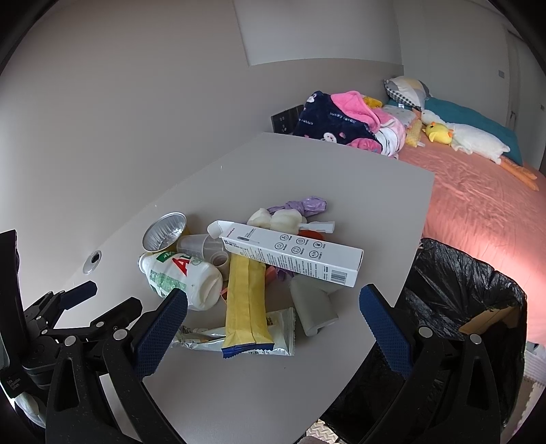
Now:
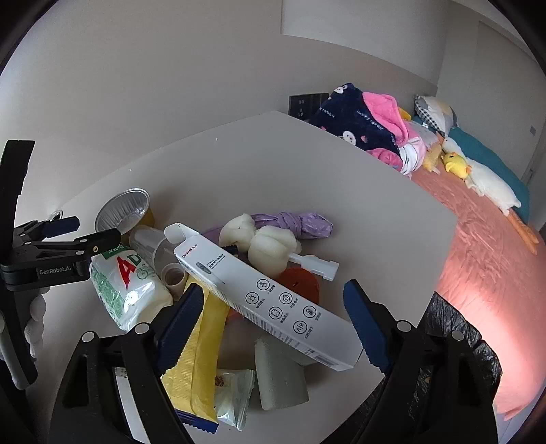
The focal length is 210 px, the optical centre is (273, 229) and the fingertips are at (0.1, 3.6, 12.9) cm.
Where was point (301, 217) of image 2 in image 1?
[301, 201]
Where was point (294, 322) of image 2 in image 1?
[309, 252]
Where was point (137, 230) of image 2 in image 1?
[181, 239]
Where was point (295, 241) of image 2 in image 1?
[300, 216]
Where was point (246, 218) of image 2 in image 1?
[263, 210]
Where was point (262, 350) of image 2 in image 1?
[295, 287]
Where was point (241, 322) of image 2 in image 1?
[277, 281]
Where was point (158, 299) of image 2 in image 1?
[213, 274]
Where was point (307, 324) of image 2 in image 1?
[318, 252]
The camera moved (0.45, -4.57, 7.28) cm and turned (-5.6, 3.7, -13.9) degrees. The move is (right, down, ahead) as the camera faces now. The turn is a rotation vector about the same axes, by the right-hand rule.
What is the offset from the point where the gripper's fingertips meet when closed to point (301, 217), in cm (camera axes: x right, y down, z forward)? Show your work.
Same point in image 1: (301, 201)
Lens distortion: small
Corrected for the turn = (301, 201) rotated by (5.6, -3.7, 13.9) degrees = (296, 186)
Shift in y = 186 - 217 = -31 px
Pixels from centre = 186 - 229 = -43 px
Depth = (focal length · move down - pixels from centre · move ahead) / shift = (210 · (-4.57) - (-43) · 7.28) / (-31) = (-959.7 - (-313.04)) / (-31) = -646.66 / (-31) = 20.9 cm
Right of the camera = (x - centre x) · depth / focal length = (301 - 273) · 20.9 / 210 = 2.8 cm
Down from the camera = (y - centre y) · depth / focal length = (217 - 229) · 20.9 / 210 = -1.2 cm
Offset = (right, down, depth) - fingertips = (2.8, -1.2, 20.9) - (0.1, 3.6, 12.9) = (2.7, -4.8, 8.0) cm
Between the fingers? no
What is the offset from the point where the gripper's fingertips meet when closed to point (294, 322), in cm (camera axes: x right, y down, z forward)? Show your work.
Same point in image 1: (309, 252)
Lens distortion: too large to triangulate
Depth by eye ≈ 11.3 cm
Right of the camera ≈ 1.2 cm
Down from the camera ≈ 5.4 cm
Offset = (right, down, depth) - fingertips = (1.2, 5.4, 11.3) - (0.1, 3.6, 12.9) = (1.1, 1.8, -1.6) cm
Between the fingers? maybe
